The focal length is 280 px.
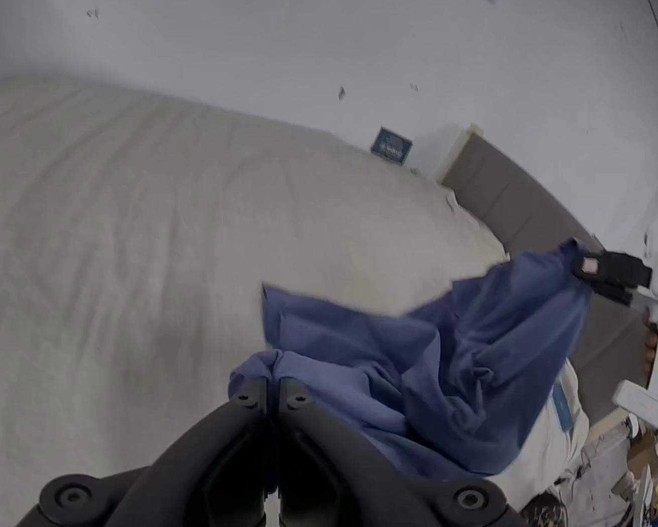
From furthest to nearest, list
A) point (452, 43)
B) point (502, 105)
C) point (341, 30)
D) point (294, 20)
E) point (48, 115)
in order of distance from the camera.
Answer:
point (502, 105) → point (452, 43) → point (341, 30) → point (294, 20) → point (48, 115)

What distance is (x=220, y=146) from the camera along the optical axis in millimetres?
582

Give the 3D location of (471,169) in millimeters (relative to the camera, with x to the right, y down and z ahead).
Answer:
(615, -383, 1079)

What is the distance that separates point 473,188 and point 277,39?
3.033 ft

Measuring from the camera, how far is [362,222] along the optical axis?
608 millimetres

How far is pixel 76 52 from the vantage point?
1.760ft

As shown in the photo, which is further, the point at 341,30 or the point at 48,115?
the point at 341,30

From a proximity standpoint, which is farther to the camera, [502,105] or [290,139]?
[502,105]

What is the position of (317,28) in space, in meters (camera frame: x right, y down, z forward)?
(0.002, -0.810, 0.772)

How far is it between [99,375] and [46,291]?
118mm

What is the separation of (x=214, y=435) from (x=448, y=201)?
112.1cm

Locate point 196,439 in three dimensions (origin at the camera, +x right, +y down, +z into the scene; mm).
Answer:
(-34, 49, 63)

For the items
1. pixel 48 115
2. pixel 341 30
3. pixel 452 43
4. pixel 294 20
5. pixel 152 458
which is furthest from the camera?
pixel 452 43

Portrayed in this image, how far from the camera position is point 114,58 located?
620mm

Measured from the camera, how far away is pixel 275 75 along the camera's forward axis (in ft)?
2.814

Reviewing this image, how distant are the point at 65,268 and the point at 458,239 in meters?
0.913

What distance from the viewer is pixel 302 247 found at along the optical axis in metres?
0.456

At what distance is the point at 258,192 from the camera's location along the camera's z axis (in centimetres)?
50.7

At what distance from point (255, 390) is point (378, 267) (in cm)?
44.1

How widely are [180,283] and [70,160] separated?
33.4 centimetres

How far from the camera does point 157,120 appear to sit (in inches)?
21.98

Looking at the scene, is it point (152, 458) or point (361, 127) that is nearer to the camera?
point (152, 458)

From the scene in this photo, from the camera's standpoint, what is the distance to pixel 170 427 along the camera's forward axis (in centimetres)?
19.8
